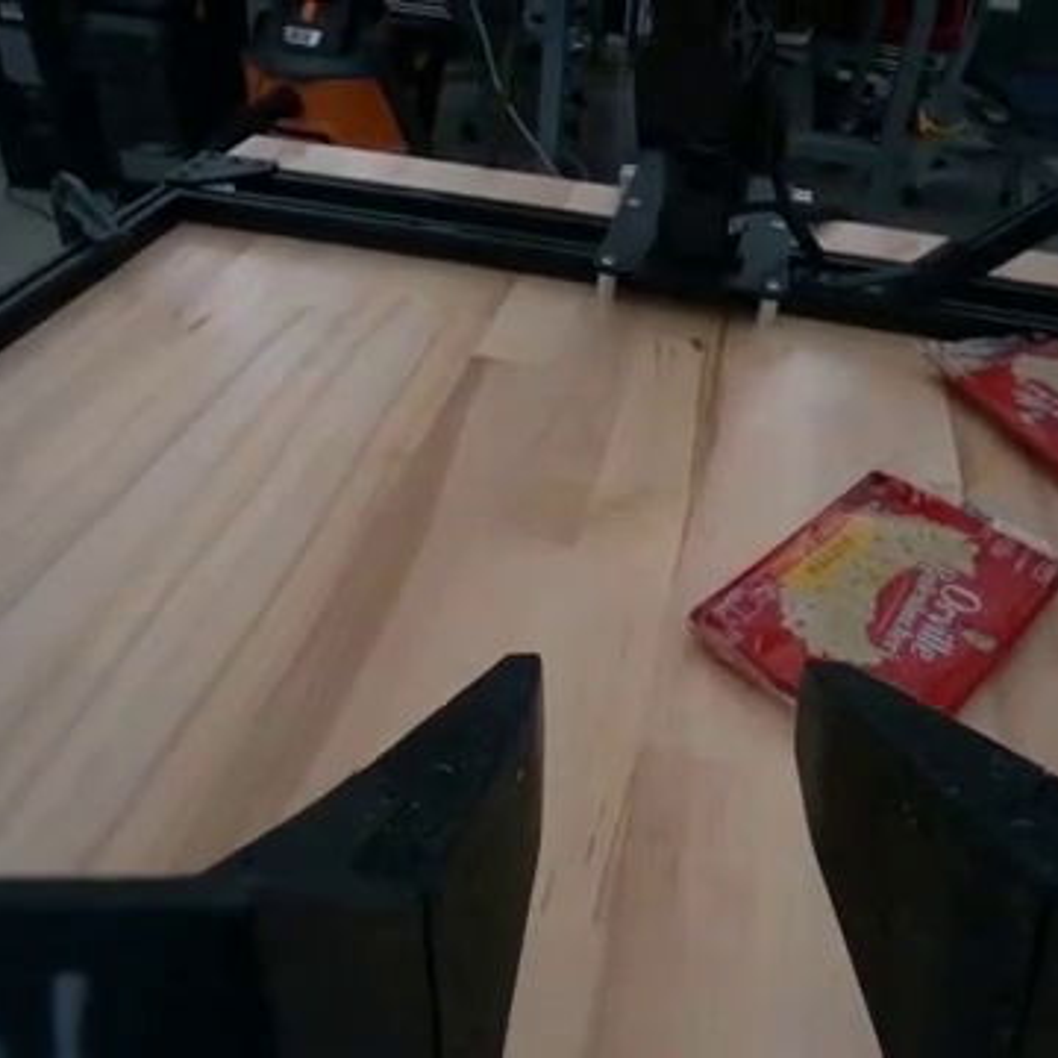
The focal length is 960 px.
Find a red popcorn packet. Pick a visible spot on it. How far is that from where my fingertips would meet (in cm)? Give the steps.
Where the fingertips would meet: at (682, 705), depth: about 11.0 cm
Red popcorn packet: at (903, 589), depth: about 41.9 cm
Forward = object depth - fingertip depth = 41.9 - 11.0 = 30.9 cm
Right of the fingertips: about 12.7 cm
Down from the fingertips: about 0.3 cm
Straight-line distance = sqrt(forward^2 + right^2 + down^2) = sqrt(30.9^2 + 12.7^2 + 0.3^2) = 33.4 cm
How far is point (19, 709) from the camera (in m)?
0.35
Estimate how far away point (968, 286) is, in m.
0.66
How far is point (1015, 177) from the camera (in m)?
3.37
